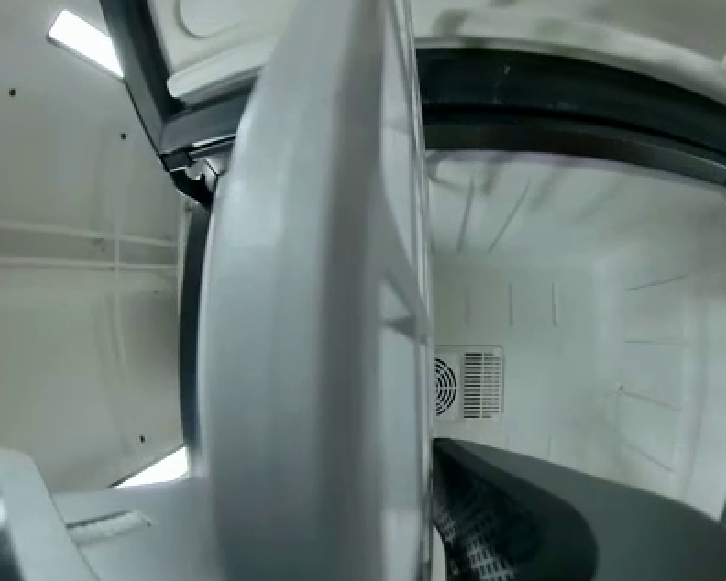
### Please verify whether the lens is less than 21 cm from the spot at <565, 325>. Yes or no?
no

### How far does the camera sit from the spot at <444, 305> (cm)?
35.0 cm

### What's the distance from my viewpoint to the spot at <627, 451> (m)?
0.228 m

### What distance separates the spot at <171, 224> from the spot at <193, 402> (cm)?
304.8 cm

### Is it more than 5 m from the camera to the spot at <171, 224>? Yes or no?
no

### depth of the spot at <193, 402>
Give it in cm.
19.1 cm

